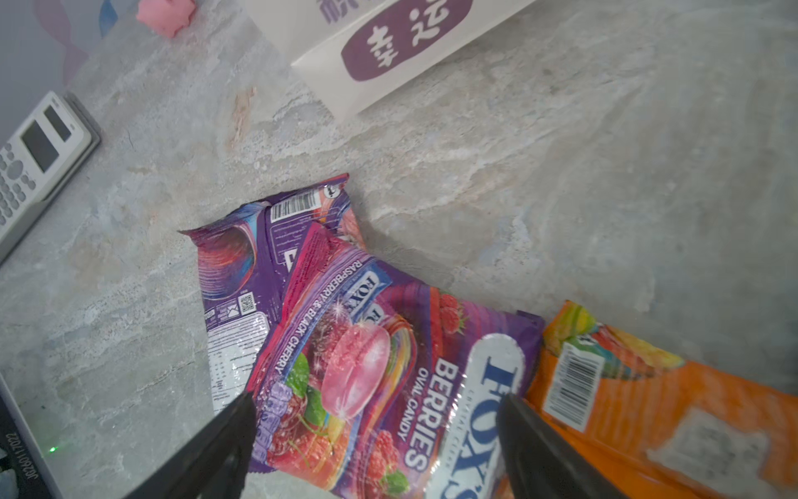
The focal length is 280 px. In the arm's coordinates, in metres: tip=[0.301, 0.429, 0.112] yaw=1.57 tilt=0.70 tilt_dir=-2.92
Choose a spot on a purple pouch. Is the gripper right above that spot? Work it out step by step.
Purple pouch: pixel (232, 277)
Where the gripper would land: (402, 374)
Error right in the image ≈ -0.116 m
Error up in the image ≈ 0.052 m
Image right, in the arm's axes = (cos(yaw), sin(yaw)) = (cos(1.57), sin(1.57)) = (0.001, 1.000)
Image up, in the arm's axes = (-sin(yaw), cos(yaw)) = (-1.000, 0.001)
Move = error right × image right + error up × image up = -0.116 × (0.001, 1.000) + 0.052 × (-1.000, 0.001) = (-0.052, -0.116) m
New position = tip + move = (0.301, 0.429) + (-0.052, -0.116) = (0.249, 0.313) m
Distance to move = √((-0.052)² + (-0.116)²) = 0.127 m
Lined up (within 0.02 m)? 0.127 ≥ 0.02, so no
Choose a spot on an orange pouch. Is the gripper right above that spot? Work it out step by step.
Orange pouch: pixel (668, 410)
Where the gripper would land: (402, 374)
Error right in the image ≈ 0.125 m
Error up in the image ≈ -0.011 m
Image right, in the arm's axes = (cos(yaw), sin(yaw)) = (cos(1.57), sin(1.57)) = (0.001, 1.000)
Image up, in the arm's axes = (-sin(yaw), cos(yaw)) = (-1.000, 0.001)
Move = error right × image right + error up × image up = 0.125 × (0.001, 1.000) + (-0.011) × (-1.000, 0.001) = (0.011, 0.125) m
New position = tip + move = (0.301, 0.429) + (0.011, 0.125) = (0.312, 0.554) m
Distance to move = √(0.011² + 0.125²) = 0.125 m
Lined up (within 0.02 m)? 0.125 ≥ 0.02, so no
